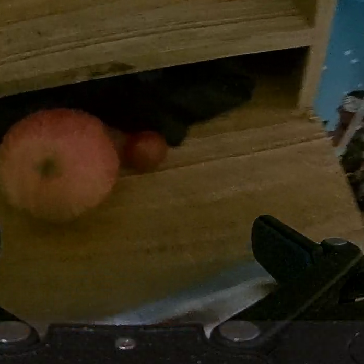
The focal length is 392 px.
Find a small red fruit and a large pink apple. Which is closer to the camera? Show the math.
Small red fruit: at (146, 150), depth ≈ 22.8 cm
Large pink apple: at (57, 165), depth ≈ 19.0 cm
Compare the depths: 19.0 < 22.8
Answer: large pink apple
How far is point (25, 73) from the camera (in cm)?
21.5
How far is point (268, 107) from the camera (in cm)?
24.8
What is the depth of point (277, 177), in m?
0.216
